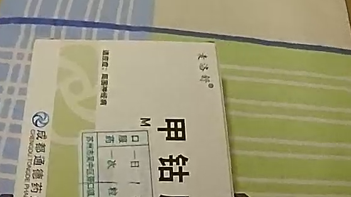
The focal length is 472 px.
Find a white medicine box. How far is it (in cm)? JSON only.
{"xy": [131, 158], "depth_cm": 13.5}
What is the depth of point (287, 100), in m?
0.193
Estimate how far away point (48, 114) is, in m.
0.143
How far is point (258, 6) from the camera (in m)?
0.221
